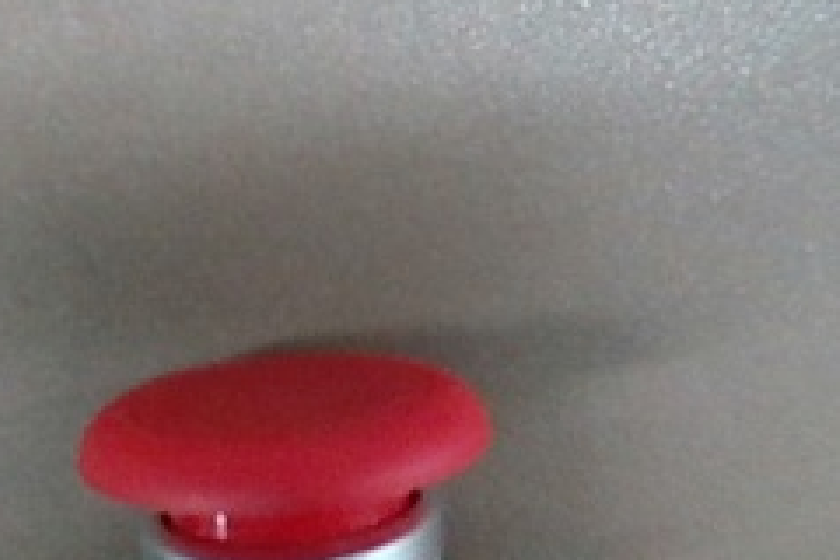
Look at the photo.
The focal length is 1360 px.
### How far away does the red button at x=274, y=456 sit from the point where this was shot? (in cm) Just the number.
12

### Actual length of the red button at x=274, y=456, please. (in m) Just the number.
0.04

